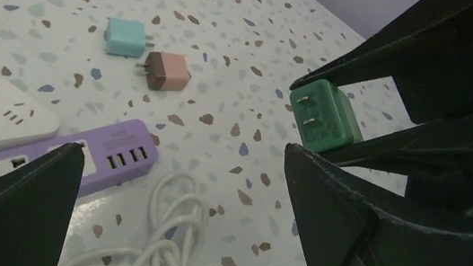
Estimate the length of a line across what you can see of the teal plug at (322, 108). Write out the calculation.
Real span ≈ 4.1 cm
Endpoints: (314, 80), (334, 148)
Span in pixels = √((334 - 314)² + (148 - 80)²) = 71 px
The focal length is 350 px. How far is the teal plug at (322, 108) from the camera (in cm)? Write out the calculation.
Depth = focal length × real span / span in pixels = 350 × 4.1 / 71 = 20.2 cm
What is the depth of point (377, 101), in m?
0.585
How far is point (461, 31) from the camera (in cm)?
19.2
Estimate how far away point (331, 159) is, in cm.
19.8
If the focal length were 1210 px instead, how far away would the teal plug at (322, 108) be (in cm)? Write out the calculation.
Depth = focal length × real span / span in pixels = 1210 × 4.1 / 71 = 69.9 cm
